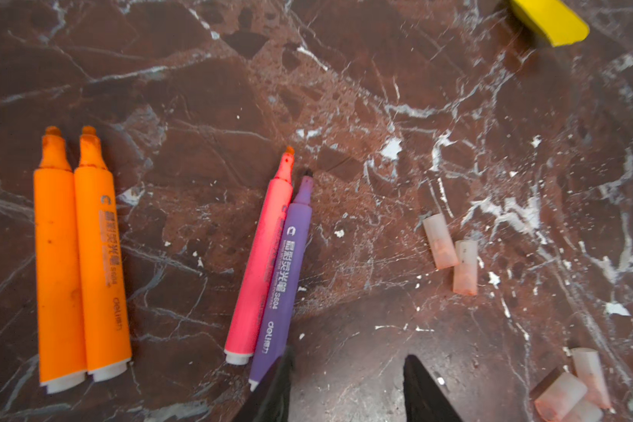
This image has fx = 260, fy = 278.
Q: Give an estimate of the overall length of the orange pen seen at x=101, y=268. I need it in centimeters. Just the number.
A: 12.3
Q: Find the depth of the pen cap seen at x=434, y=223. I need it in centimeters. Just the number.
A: 18.6
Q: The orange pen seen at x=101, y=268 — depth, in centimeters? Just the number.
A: 12.4
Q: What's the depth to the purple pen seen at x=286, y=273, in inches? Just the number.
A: 5.8
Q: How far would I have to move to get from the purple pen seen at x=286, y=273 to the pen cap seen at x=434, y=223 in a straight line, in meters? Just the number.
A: 0.108
